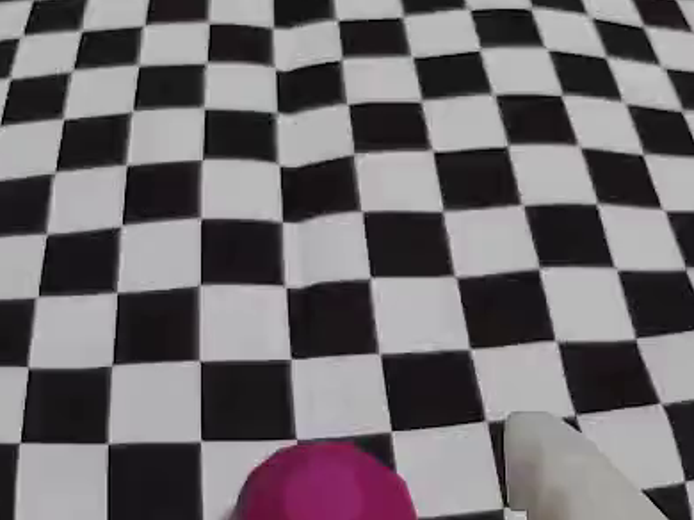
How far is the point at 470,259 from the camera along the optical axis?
230 mm

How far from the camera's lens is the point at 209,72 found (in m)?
0.270

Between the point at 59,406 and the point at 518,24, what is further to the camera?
the point at 518,24

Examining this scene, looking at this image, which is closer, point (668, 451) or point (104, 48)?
point (668, 451)

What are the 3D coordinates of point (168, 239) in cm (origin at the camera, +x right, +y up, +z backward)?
(-4.3, 0.5, -23.0)

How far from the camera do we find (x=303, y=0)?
297mm

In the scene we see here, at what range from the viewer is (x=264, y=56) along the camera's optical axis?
277 millimetres

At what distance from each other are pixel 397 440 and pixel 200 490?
0.138 feet

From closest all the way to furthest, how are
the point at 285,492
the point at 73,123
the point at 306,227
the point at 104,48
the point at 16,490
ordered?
1. the point at 285,492
2. the point at 16,490
3. the point at 306,227
4. the point at 73,123
5. the point at 104,48

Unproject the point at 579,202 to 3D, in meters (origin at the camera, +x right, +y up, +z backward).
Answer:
(0.059, 0.015, -0.243)

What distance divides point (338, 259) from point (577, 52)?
107 mm

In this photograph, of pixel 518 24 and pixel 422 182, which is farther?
pixel 518 24

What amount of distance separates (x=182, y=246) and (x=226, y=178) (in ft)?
0.079

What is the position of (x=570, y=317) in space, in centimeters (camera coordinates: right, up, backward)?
(5.1, -1.3, -21.9)

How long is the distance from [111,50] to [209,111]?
0.141ft

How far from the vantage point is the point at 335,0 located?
0.296 meters

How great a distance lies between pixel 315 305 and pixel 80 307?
55 mm

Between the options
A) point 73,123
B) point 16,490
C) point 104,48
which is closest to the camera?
point 16,490

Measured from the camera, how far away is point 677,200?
0.247m

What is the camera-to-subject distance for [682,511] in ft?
0.612

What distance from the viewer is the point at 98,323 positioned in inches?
8.44

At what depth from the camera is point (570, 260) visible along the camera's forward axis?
23.0 centimetres

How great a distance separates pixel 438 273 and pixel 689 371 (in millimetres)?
62
